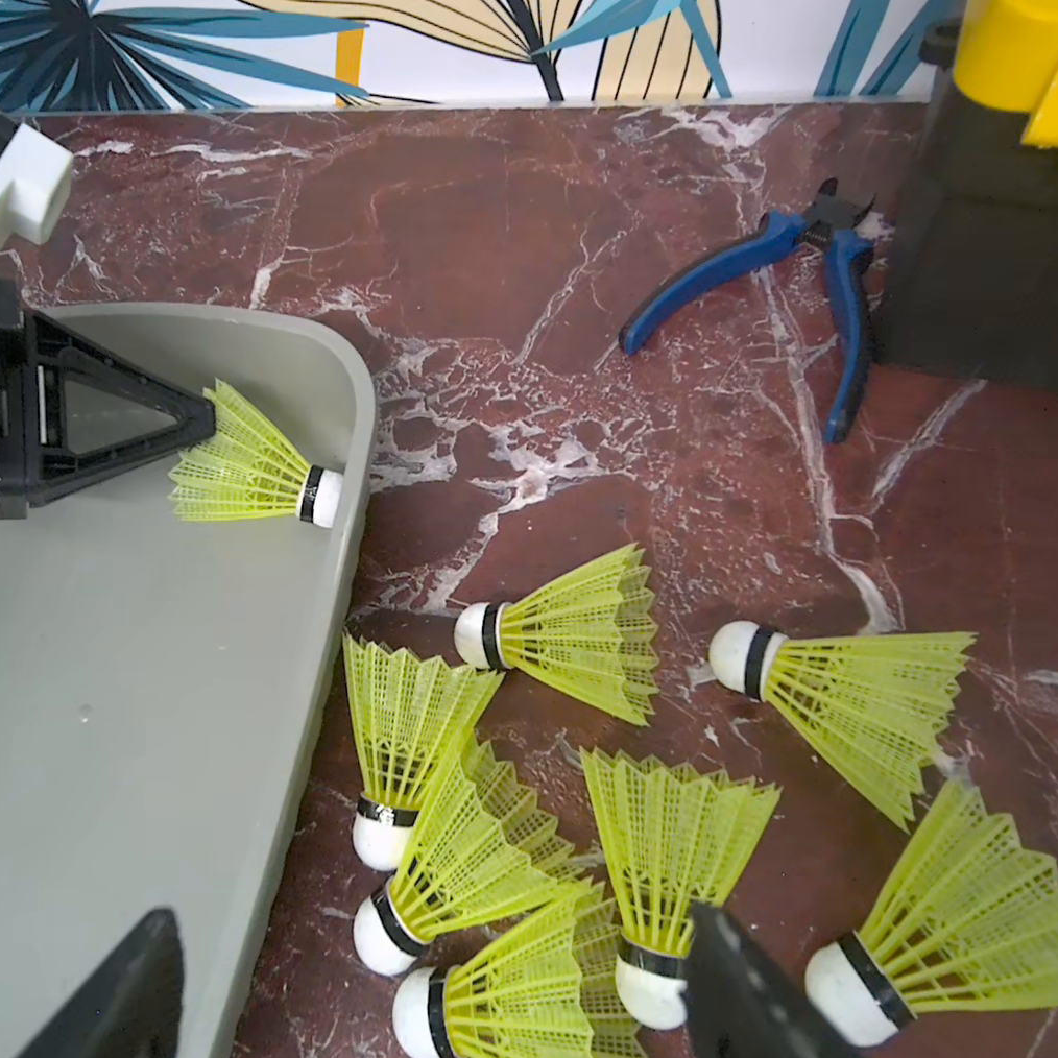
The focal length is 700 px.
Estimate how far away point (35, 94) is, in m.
0.602
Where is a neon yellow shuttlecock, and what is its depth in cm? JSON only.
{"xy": [971, 939], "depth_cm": 20.0}
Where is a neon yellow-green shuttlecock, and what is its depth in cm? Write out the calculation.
Pixel: (415, 700)
Edge pixels: (370, 866), (422, 660)
Apparent size = √((422 − 370)² + (866 − 660)²) = 212 px
Actual size ≈ 7.4 cm
Depth = focal length × actual size ÷ apparent size = 700 × 7.4 ÷ 212 = 24.4 cm
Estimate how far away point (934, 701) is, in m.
0.214
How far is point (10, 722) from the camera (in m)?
0.330
